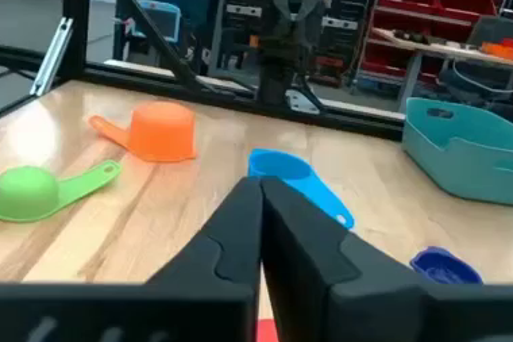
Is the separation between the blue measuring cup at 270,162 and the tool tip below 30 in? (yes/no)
yes

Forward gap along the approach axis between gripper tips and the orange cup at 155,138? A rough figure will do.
Looking down the gripper's axis, the fingertips are behind the orange cup at 155,138 by 15 in.

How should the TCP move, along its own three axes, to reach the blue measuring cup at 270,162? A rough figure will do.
Using the gripper's own axes, the move from the fingertips to the blue measuring cup at 270,162 is 2 in to the right, 6 in down and 13 in forward.

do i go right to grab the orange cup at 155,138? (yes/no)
no

